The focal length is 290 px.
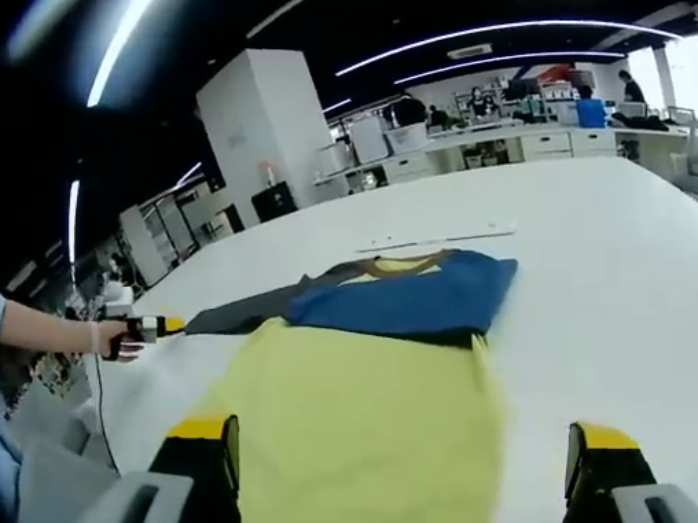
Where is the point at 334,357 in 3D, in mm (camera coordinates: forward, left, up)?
(300, 17, -103)

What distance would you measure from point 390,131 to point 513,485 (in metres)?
2.493

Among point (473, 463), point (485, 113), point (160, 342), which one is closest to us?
point (473, 463)

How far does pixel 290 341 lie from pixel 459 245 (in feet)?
0.958

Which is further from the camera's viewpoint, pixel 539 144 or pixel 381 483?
pixel 539 144

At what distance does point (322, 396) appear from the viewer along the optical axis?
25.4 centimetres

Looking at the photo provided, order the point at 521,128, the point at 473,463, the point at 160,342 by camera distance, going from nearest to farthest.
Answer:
the point at 473,463 → the point at 160,342 → the point at 521,128

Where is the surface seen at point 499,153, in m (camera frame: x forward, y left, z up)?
(4.117, -2.414, 1.882)

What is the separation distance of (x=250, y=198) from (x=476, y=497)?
331.9 centimetres

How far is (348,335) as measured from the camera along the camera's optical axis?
0.326 metres

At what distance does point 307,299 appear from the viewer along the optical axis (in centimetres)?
42.8

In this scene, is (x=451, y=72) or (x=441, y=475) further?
(x=451, y=72)

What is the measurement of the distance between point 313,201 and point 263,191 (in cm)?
55.1

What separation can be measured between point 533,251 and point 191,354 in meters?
0.578

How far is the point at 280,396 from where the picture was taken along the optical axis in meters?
0.274

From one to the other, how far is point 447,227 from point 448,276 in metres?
0.194

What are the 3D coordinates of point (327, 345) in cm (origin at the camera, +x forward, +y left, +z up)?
(32.5, 2.6, -9.6)

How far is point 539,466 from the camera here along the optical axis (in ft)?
0.382

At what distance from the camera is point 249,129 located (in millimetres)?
2708

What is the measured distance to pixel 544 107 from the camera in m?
4.021

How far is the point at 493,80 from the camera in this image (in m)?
4.943

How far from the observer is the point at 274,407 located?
0.262 metres

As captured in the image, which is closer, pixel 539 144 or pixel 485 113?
pixel 539 144
